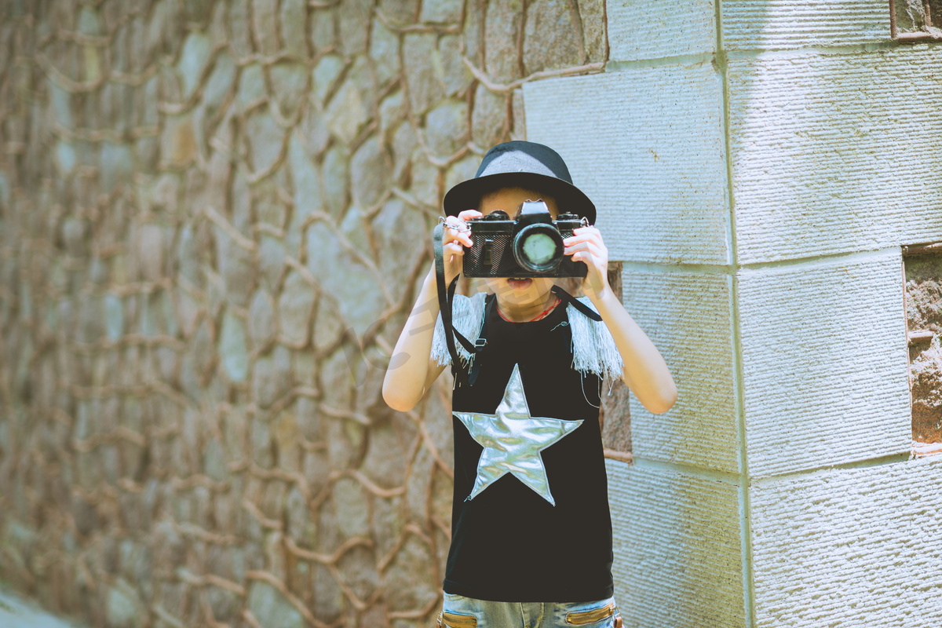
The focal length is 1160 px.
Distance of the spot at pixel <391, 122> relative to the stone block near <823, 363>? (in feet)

3.7 feet

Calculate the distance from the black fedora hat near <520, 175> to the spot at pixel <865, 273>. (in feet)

2.2 feet

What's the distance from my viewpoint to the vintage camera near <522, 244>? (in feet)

5.8 feet

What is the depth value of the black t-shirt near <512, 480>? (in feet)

6.1 feet

